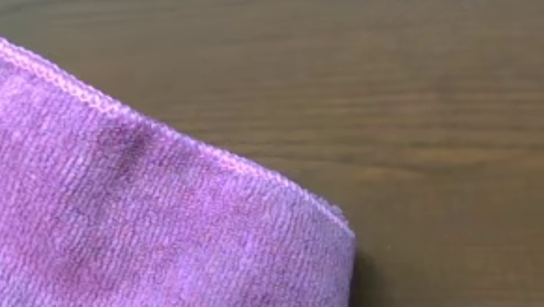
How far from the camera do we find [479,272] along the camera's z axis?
26.5 centimetres

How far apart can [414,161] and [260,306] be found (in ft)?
0.570

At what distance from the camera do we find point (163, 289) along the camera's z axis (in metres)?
0.169

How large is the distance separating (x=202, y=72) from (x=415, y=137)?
6.00 inches

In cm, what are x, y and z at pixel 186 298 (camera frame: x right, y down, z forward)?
(-2.4, 4.1, 16.8)

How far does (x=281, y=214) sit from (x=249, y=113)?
0.641 ft

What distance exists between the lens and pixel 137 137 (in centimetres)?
16.8

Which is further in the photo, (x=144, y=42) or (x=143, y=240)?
(x=144, y=42)

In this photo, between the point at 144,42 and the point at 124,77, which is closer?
the point at 124,77

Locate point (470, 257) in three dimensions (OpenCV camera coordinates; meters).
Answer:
(0.088, 0.046, 0.272)

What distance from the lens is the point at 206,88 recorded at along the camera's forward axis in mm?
396

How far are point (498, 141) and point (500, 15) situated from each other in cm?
12.5

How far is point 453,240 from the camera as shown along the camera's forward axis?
0.280m

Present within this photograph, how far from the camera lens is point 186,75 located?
41.0 cm

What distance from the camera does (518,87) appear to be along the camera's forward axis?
35.7cm

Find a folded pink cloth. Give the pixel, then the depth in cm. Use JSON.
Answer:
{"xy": [81, 283], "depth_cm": 16.7}

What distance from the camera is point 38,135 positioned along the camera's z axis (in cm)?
16.2

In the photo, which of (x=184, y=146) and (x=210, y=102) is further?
(x=210, y=102)
